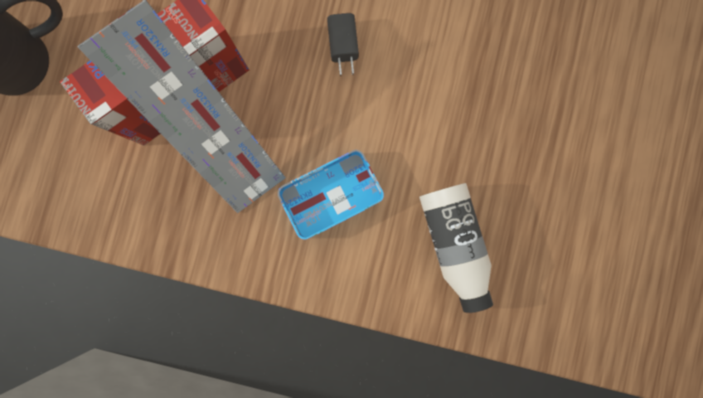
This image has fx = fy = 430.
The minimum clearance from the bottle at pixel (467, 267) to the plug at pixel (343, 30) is 6 inches.
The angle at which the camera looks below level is 86 degrees.
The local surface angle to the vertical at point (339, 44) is 88 degrees.
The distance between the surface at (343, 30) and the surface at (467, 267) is 10 inches.
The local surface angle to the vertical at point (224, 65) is 0 degrees.
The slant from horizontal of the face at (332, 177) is 0 degrees.
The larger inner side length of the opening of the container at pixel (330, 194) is 4 inches.
